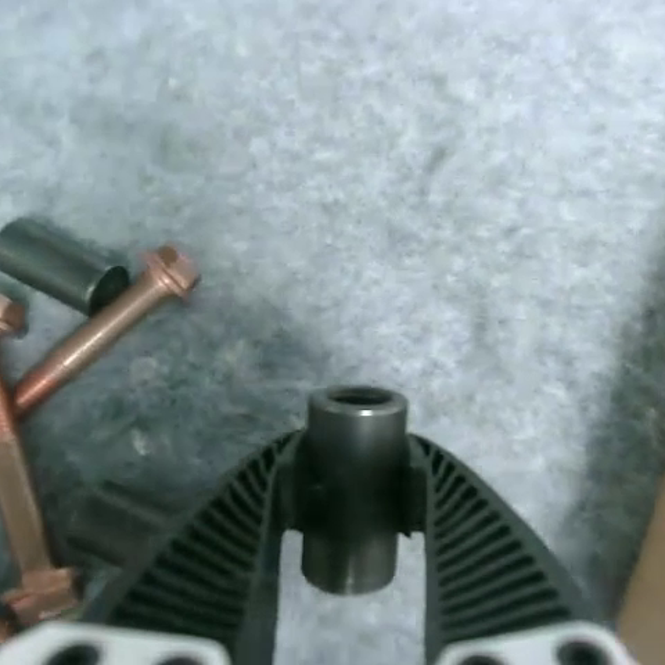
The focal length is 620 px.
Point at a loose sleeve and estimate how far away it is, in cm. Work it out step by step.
Pixel: (51, 265)
Endpoints: (45, 293), (74, 238)
Apparent size = sqrt((74 - 45)^2 + (293 - 238)^2) = 62 px
Real size ≈ 1.8 cm
Distance from the camera = focal length * real size / apparent size = 620 * 1.8 / 62 = 18.0 cm
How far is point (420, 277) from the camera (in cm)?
19.9
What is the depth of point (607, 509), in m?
0.176
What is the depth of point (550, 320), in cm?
19.7
